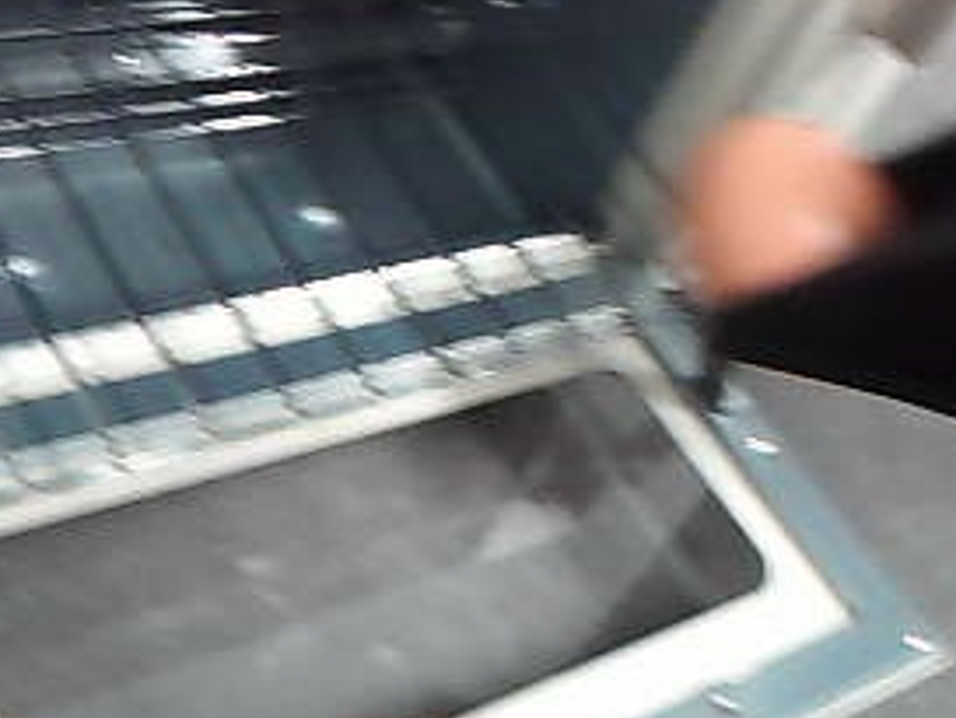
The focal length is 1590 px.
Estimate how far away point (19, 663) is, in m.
0.401
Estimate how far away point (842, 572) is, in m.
0.470
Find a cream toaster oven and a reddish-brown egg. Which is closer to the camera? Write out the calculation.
Cream toaster oven: at (85, 145), depth ≈ 48.5 cm
Reddish-brown egg: at (740, 239), depth ≈ 38.5 cm
Compare the depths: 38.5 < 48.5
Closer: reddish-brown egg
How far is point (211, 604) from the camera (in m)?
0.434
